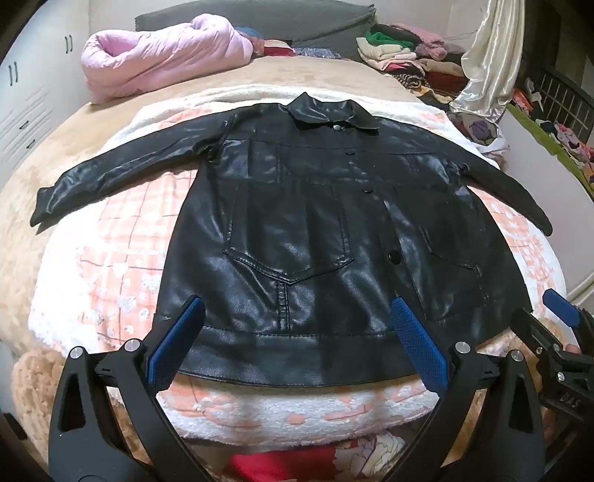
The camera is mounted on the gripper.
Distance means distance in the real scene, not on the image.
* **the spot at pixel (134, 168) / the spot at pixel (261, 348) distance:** 13.1 in
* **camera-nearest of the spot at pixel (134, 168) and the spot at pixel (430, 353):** the spot at pixel (430, 353)
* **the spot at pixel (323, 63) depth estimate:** 45.3 in
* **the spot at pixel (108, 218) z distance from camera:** 9.5 in
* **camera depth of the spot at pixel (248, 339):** 6.5 in
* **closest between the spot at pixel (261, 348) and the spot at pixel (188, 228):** the spot at pixel (261, 348)
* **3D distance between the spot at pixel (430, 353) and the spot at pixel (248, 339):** 5.4 in
